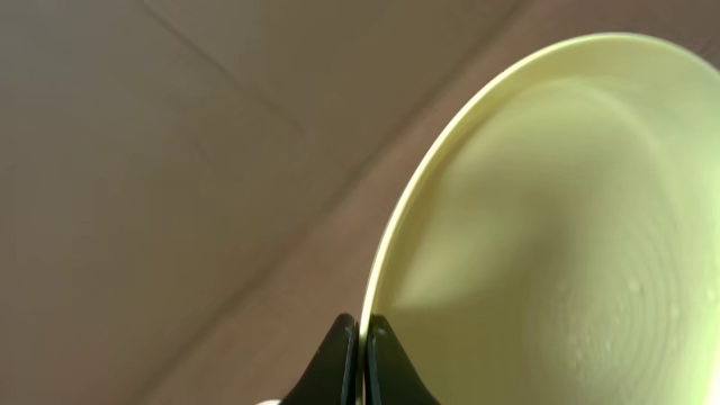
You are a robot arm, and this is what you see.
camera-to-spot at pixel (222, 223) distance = 57.3 centimetres
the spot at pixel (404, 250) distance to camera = 9.1 centimetres
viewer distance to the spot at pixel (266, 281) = 65.7 centimetres
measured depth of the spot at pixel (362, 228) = 53.5 centimetres
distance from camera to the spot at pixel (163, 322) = 65.0 centimetres
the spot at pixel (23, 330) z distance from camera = 57.2 centimetres
